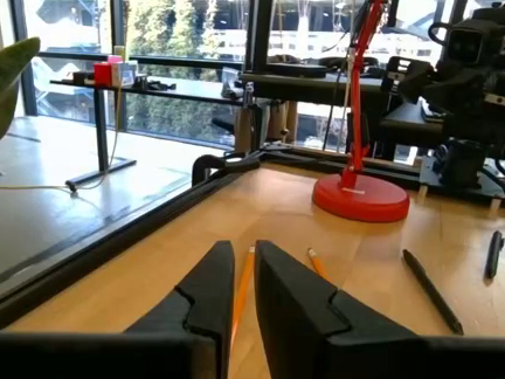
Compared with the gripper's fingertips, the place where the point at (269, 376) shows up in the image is lower.
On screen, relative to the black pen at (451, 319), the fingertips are higher.
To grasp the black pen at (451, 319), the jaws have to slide right.
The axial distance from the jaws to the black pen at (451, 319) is 20.2 cm.
